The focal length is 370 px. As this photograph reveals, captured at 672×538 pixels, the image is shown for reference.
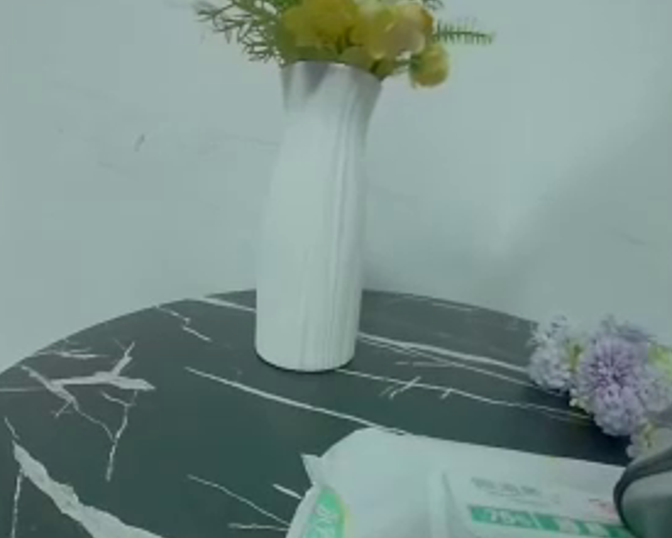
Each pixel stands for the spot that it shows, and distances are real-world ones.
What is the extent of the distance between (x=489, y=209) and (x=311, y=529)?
27.69 inches

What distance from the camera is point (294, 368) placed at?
304 millimetres

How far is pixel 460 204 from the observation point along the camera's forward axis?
0.674 meters

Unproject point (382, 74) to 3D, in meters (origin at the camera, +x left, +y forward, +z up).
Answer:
(-0.033, 0.298, 0.158)

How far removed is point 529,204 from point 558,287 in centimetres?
17.8

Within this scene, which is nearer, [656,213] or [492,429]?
[492,429]

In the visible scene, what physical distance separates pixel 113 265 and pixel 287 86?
33.2cm

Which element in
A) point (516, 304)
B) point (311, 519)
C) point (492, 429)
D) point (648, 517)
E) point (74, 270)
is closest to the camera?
point (648, 517)

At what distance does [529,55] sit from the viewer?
67.0 centimetres

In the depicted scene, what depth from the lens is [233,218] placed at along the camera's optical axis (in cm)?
52.4

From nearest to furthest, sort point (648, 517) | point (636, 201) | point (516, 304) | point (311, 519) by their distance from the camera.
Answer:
point (648, 517), point (311, 519), point (636, 201), point (516, 304)

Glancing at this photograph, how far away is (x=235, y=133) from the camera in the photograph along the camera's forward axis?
504 mm

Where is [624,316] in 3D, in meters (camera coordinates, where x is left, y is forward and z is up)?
(-0.456, 0.485, -0.049)

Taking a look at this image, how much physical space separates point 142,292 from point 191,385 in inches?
10.81

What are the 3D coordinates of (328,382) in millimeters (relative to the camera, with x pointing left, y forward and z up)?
(7, 292, -91)

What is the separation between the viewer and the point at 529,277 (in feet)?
2.189

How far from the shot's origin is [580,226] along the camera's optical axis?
1.890ft

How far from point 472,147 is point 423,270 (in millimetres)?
242

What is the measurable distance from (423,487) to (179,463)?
5.62 inches

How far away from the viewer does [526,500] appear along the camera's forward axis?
0.108m

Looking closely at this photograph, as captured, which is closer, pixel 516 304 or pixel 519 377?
pixel 519 377

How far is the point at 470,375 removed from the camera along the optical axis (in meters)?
0.330
